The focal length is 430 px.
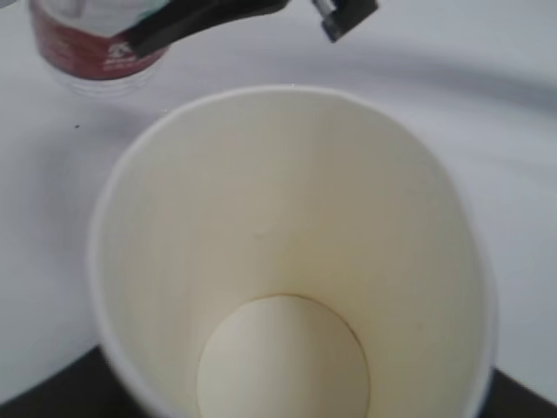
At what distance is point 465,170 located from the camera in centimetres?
27.8

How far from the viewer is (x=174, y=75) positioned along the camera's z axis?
1.156 feet

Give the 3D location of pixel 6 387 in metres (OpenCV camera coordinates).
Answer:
(-0.115, 0.081, 0.182)

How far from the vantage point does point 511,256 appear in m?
0.232

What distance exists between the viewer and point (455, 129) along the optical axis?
308 millimetres

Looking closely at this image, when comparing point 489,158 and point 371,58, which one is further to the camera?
point 371,58

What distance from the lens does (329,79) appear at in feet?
1.152

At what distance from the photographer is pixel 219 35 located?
403 millimetres

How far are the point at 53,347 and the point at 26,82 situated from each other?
24.1 centimetres

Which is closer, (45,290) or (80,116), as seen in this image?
(45,290)

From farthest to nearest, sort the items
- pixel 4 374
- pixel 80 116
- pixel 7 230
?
pixel 80 116
pixel 7 230
pixel 4 374

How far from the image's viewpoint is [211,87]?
34.1cm

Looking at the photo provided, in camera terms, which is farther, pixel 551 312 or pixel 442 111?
pixel 442 111

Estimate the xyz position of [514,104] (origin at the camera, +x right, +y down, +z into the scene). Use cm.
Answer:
(18.0, -6.9, 33.0)

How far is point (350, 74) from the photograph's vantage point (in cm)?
35.7

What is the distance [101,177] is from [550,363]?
0.259 meters

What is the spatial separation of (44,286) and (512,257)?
9.56 inches

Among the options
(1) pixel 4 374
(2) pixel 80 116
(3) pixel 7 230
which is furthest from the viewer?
(2) pixel 80 116

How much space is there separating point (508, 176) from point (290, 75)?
0.181 metres

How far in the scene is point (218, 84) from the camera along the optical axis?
34.4 cm

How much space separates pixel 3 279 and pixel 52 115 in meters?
0.142

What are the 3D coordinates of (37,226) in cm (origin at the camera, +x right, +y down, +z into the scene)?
(-13.5, 1.8, 24.2)

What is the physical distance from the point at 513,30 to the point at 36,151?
43.0cm
